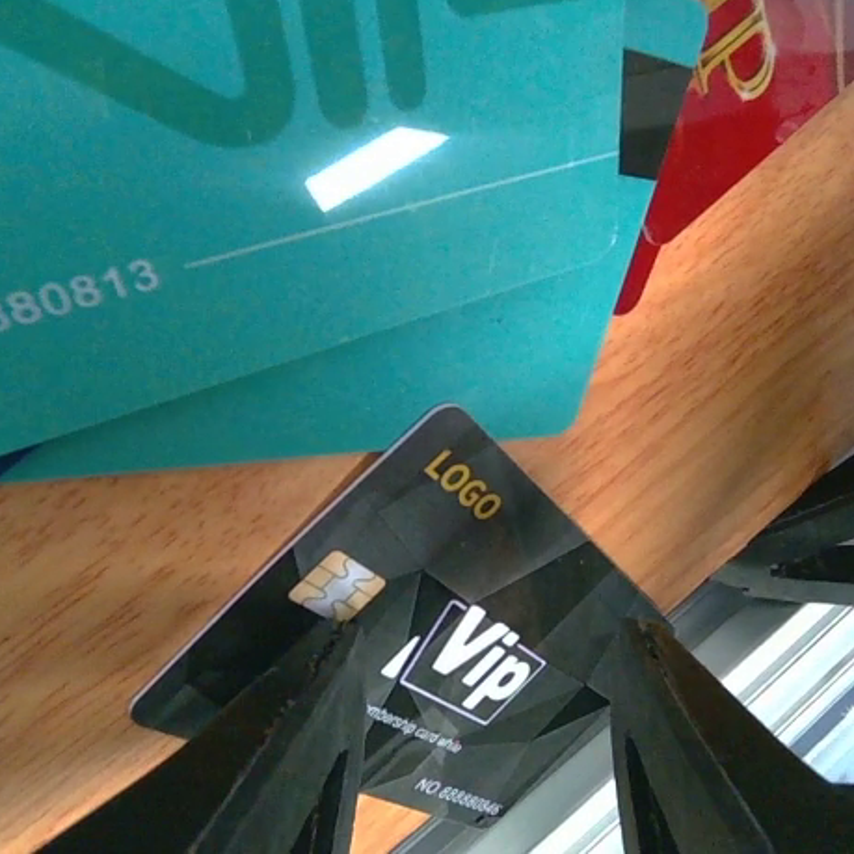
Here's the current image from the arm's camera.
the teal card at (229,203) in-plane fingertip correction:
left by 2.2 cm / up by 6.1 cm
move to the red card at (713,110) in tool frame:
right by 2.7 cm / up by 6.6 cm / forward by 2.3 cm
lateral move to align with the black VIP credit card at (471,659):
left by 0.3 cm
